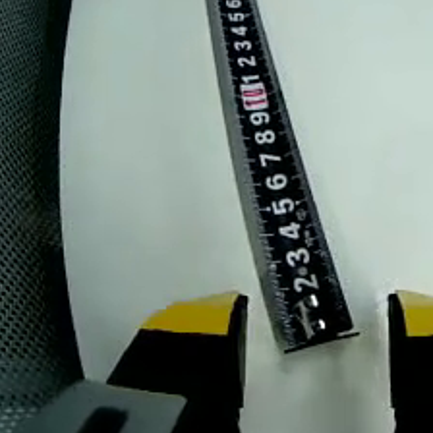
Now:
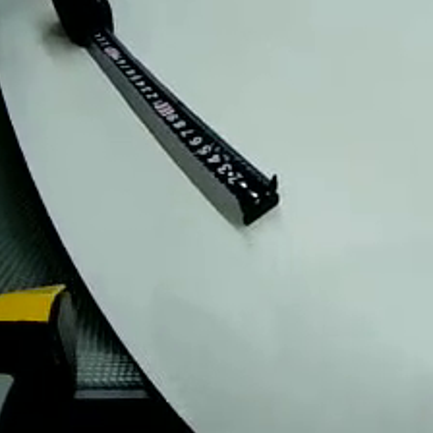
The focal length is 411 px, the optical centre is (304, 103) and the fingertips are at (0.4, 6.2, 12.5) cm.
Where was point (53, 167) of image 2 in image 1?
[87, 113]
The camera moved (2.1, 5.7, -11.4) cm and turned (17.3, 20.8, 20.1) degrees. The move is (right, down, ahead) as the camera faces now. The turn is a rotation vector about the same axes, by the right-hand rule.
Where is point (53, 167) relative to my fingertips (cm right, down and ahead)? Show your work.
Same point in image 1: (87, 113)
Lens distortion: significant, but it mostly cancels in the depth
With the camera's turn undone = (87, 113) rotated by (-17.3, -20.8, -20.1) degrees = (-147, 415)
Shift in y = 415 − 167 = 248 px
Pixels from centre = 415 − 103 = 312 px
Depth = (focal length × move down − pixels from centre × move ahead) / shift = (411 × 5.7 − 312 × (-11.4)) / 248 = (2342.7 − (-3556.8)) / 248 = 5899.5 / 248 = 23.8 cm
Right of the camera ≈ -17.0 cm
Down from the camera ≈ 4.3 cm
Offset = (right, down, depth) − fingertips = (-17.0, 4.3, 23.8) − (0.4, 6.2, 12.5) = (-17.4, -1.9, 11.3) cm
Is that point where the fingertips would close? no
